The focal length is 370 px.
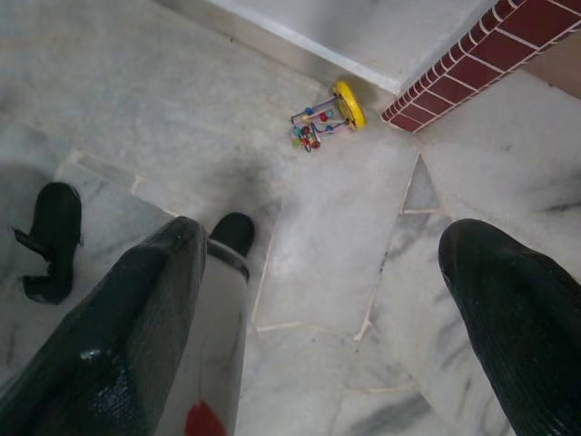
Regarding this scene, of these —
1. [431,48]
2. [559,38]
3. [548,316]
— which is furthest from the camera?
[431,48]

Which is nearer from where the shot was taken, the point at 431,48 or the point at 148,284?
the point at 148,284

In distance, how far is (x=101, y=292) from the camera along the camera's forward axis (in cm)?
6.4

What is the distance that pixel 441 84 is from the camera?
0.48m

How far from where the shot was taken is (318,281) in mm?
656

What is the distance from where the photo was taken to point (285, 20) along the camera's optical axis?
1.794ft

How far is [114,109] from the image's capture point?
0.64 m

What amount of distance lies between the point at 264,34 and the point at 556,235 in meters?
0.63

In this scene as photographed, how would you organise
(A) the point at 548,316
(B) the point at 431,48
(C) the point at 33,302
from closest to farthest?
1. (A) the point at 548,316
2. (B) the point at 431,48
3. (C) the point at 33,302

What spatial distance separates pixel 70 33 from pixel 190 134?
10.53 inches

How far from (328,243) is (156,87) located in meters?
0.41

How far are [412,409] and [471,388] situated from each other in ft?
0.38

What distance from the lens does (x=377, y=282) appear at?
2.173 feet

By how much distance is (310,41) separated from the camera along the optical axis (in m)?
0.57

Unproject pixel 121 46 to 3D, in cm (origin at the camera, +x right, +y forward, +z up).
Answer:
(-29.3, 64.3, 28.9)

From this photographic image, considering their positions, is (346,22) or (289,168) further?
(289,168)

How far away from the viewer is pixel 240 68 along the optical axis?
0.65 m

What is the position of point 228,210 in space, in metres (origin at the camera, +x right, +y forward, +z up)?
(-0.108, 0.648, 0.006)

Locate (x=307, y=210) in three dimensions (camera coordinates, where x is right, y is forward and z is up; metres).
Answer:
(0.030, 0.656, 0.006)

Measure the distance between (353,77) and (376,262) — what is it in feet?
1.03

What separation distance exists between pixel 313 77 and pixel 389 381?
554 mm

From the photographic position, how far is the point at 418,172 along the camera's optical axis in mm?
666
